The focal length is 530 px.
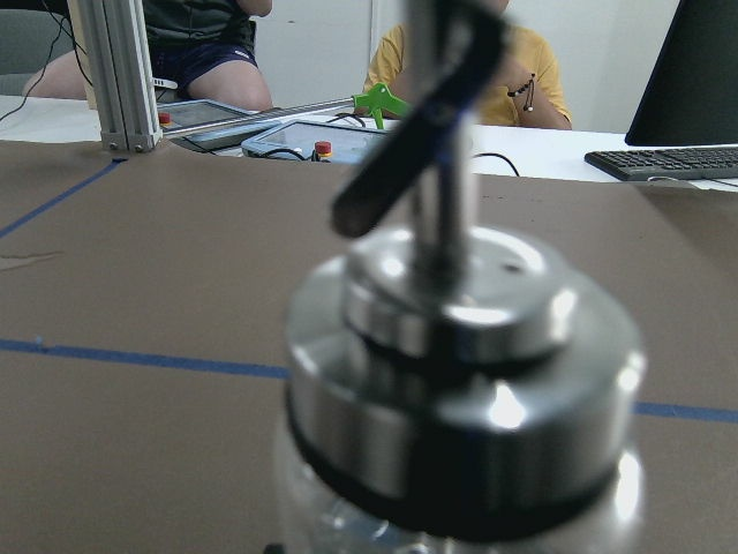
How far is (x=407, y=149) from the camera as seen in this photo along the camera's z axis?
5.53 inches

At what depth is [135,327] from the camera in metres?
0.352

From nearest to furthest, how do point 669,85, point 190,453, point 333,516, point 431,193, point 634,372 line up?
1. point 431,193
2. point 333,516
3. point 190,453
4. point 634,372
5. point 669,85

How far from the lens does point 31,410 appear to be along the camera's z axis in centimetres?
28.3

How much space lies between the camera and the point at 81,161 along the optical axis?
2.095 ft

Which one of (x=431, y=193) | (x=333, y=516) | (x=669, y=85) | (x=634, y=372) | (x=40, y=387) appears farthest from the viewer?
(x=669, y=85)

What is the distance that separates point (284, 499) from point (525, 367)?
13.6cm

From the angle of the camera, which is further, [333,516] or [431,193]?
[333,516]

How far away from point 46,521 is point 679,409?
1.074 ft

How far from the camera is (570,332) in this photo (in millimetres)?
186

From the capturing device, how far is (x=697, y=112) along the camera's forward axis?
666 mm

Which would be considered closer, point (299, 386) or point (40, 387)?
point (299, 386)

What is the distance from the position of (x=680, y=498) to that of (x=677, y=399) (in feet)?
0.250

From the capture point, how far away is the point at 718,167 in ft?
3.322

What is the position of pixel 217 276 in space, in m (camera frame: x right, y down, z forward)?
(-0.119, 0.001, 0.416)

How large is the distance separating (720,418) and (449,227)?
0.239 metres

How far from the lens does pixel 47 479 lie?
0.807 feet

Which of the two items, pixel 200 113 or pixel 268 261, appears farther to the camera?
pixel 200 113

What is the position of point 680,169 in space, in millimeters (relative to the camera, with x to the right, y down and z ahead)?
(580, -198, 995)

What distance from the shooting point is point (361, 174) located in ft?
0.481

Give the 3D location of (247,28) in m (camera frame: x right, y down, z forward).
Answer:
(-0.384, -0.771, 1.664)

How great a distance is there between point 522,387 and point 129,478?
0.190 metres

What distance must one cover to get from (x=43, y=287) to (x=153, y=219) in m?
0.132
